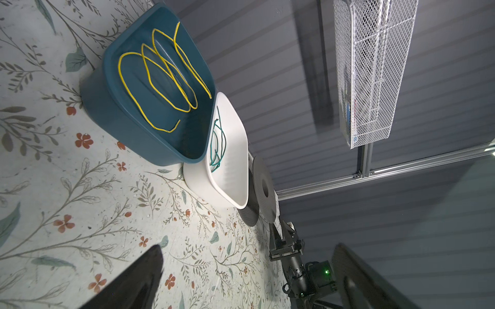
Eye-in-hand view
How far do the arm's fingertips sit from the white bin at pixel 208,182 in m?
0.205 metres
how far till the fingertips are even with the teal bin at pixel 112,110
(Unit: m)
0.117 metres
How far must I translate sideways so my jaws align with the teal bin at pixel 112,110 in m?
Left: 0.135 metres
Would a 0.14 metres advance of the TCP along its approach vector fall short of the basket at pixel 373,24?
Yes
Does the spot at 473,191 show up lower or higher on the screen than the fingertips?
Higher
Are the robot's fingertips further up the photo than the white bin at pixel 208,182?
No
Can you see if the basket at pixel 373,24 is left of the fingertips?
No
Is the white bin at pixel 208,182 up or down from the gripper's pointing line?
Down
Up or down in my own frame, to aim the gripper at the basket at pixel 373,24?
Up
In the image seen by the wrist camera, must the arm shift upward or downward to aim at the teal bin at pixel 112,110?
Up
